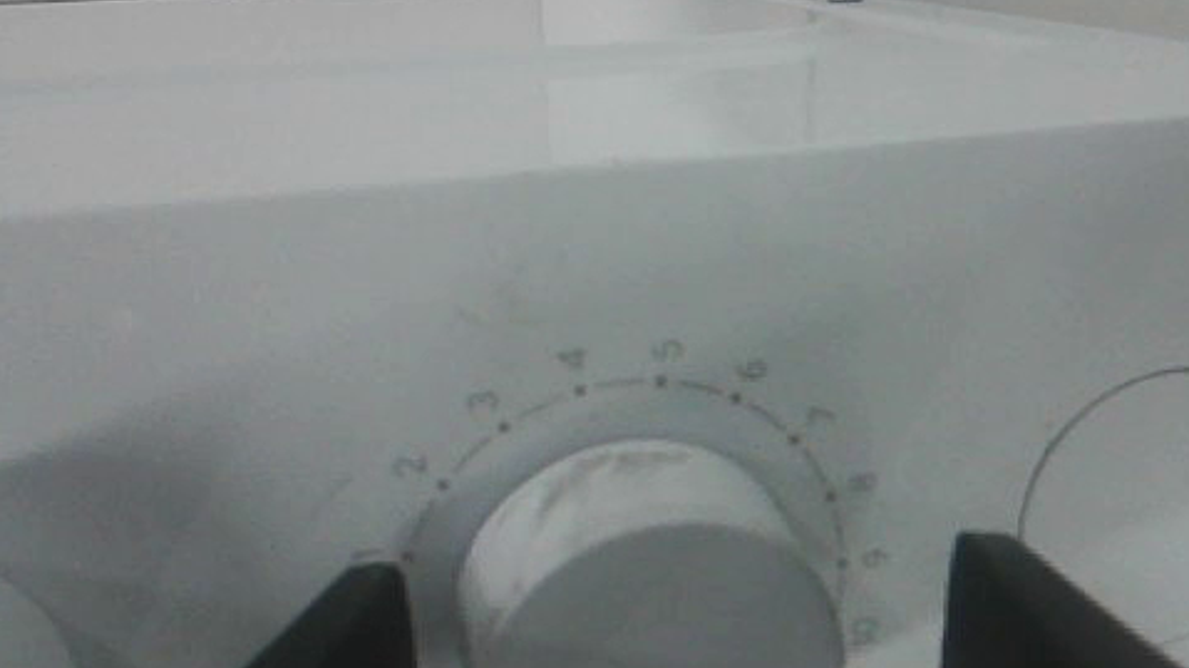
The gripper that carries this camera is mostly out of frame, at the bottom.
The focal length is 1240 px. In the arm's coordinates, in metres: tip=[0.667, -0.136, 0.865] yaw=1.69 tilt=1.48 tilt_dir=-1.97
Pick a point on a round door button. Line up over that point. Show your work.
Round door button: at (1155, 502)
Going straight down, the gripper lands at: (650, 639)
Error right in the picture ≈ -0.010 m (measured parallel to the ground, though from here the point appears right of the landing spot)
Error up in the picture ≈ 0.013 m
Picture right, in the arm's axes = (cos(yaw), sin(yaw)) = (cos(1.69), sin(1.69)) = (-0.119, 0.993)
Picture up, in the arm's axes = (-sin(yaw), cos(yaw)) = (-0.993, -0.119)
Move = error right × picture right + error up × picture up = -0.010 × (-0.119, 0.993) + 0.013 × (-0.993, -0.119) = (-0.012, -0.011) m
Goal = tip + move = (0.667, -0.136) + (-0.012, -0.011) = (0.655, -0.147) m
Distance to move = √((-0.012)² + (-0.011)²) = 0.016 m
Lined up to begin with (within 0.02 m)? 0.016 < 0.02, so yes
